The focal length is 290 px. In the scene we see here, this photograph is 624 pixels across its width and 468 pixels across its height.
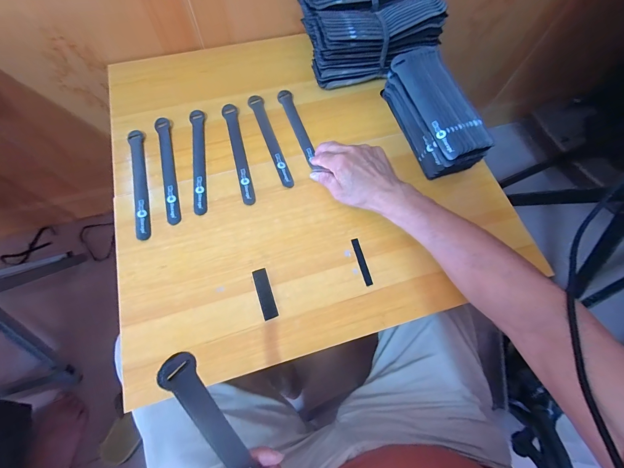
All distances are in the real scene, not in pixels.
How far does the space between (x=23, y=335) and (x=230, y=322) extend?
2.088 feet

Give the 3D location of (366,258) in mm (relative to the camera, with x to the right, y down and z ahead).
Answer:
(79, 36, 422)

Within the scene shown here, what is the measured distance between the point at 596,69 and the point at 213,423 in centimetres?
155.1

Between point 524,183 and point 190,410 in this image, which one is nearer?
point 190,410

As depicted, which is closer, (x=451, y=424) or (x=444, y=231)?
(x=444, y=231)

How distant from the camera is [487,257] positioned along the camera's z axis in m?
0.330

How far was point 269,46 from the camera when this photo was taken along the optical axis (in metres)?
0.541

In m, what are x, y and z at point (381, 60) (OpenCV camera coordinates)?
(0.119, -0.297, 0.496)

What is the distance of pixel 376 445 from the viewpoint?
1.176 ft

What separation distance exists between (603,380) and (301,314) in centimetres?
29.7

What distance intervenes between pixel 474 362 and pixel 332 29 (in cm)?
57.4

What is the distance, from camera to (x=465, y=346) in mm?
460

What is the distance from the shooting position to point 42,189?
32.03 inches

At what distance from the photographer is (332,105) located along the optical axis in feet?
1.739

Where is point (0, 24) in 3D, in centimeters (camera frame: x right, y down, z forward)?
(-49.6, -33.4, 46.1)

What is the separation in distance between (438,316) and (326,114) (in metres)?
0.399

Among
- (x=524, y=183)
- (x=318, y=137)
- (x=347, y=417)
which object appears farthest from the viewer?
(x=524, y=183)

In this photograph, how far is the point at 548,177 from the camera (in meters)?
1.101

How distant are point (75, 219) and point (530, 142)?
67.63 inches

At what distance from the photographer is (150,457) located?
36.2cm

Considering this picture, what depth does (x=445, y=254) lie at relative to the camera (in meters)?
0.358

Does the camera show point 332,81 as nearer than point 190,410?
No

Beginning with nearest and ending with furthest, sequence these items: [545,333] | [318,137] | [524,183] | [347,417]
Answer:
[545,333]
[347,417]
[318,137]
[524,183]
